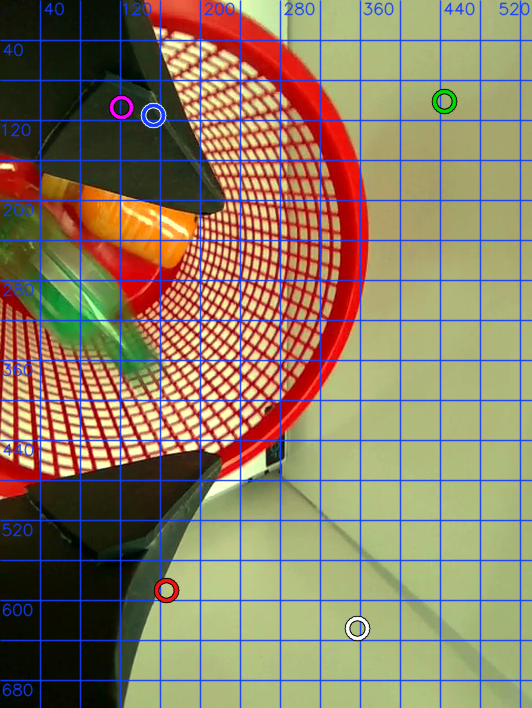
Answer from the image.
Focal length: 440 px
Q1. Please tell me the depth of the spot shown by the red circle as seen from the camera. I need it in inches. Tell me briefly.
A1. Looks like 22.1 in.

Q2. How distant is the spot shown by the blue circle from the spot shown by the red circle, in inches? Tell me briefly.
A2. Estimated: 23.9 in.

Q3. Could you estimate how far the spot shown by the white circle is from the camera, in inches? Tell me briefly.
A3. 20.8 in.

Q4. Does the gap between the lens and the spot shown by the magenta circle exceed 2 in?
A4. yes

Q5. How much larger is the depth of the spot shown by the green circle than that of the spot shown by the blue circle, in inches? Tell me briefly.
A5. Close to 9.6 in.

